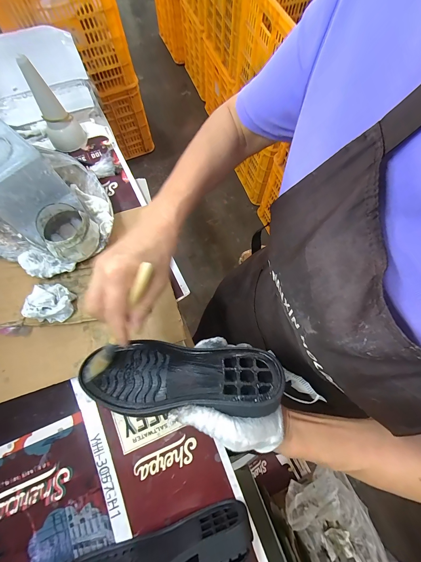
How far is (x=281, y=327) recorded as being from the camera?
0.34 m

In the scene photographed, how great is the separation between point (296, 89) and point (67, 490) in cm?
55.2

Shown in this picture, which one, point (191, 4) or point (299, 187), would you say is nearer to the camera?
point (299, 187)

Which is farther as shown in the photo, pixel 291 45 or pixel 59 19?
pixel 59 19

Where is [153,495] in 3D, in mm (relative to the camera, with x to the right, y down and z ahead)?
(-76, 283, 319)

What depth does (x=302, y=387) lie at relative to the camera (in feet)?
1.08

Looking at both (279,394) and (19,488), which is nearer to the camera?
(279,394)

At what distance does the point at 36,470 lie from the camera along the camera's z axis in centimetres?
32.7

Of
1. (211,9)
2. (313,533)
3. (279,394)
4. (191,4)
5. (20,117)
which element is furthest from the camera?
(191,4)

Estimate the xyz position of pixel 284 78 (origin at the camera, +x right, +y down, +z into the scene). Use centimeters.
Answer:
(7.5, -20.6, 24.5)

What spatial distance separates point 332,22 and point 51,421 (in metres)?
0.53

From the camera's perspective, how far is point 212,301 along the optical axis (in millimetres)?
586

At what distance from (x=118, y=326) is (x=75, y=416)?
215 millimetres

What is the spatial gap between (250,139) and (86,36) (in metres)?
1.08

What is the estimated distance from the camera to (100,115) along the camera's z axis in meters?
0.54

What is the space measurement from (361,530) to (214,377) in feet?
3.27

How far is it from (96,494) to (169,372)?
9.09 inches

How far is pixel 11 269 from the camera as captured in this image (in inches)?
15.96

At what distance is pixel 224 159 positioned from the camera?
1.062 ft

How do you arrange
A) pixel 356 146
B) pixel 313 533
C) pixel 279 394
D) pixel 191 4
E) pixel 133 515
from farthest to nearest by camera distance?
pixel 191 4 > pixel 313 533 > pixel 133 515 > pixel 279 394 > pixel 356 146

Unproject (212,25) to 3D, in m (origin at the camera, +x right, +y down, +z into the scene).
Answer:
(0.010, -1.193, 1.127)

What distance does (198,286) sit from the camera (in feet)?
3.91

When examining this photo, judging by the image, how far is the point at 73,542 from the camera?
30.6 centimetres
